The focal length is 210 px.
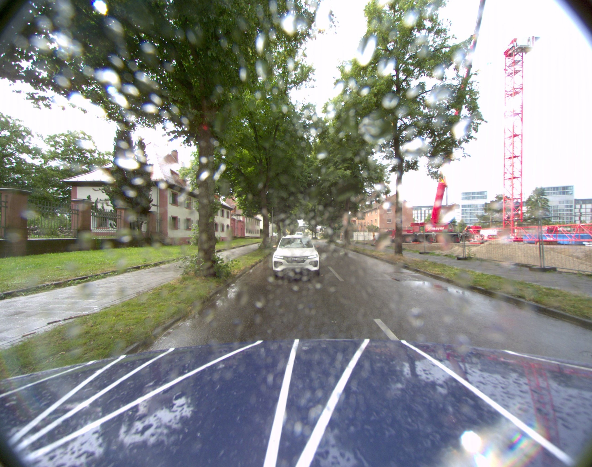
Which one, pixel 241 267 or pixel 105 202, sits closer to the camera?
pixel 241 267

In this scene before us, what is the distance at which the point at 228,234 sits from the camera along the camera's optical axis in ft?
146

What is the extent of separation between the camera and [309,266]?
7005mm

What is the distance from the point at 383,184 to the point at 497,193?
84.6 meters

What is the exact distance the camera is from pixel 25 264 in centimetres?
856

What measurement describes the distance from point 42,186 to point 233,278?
3473 cm

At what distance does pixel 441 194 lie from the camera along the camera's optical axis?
130 feet

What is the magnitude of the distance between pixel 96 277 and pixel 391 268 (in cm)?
1167

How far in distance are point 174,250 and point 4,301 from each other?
11547mm

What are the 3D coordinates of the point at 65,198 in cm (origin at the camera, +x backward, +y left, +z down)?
(-3133, 3489, -562)

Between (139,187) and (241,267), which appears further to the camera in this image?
(139,187)

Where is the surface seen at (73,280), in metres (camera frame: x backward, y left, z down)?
(-6.05, 6.52, 1.30)

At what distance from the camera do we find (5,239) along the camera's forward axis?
1094 centimetres

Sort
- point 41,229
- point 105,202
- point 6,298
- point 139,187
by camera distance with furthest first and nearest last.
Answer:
point 105,202
point 139,187
point 41,229
point 6,298

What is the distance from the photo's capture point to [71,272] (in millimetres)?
7164

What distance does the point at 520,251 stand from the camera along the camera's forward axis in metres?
21.2

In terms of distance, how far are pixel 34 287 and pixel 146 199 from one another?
17183 mm

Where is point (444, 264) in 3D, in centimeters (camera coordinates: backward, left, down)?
(-1016, -721, 141)

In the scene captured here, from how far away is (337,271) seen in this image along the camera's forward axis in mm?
9224

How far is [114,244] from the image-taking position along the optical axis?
17020 millimetres

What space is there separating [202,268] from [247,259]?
21.9 feet

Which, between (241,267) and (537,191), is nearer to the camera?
(241,267)

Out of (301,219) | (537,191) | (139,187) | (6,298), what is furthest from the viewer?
(537,191)
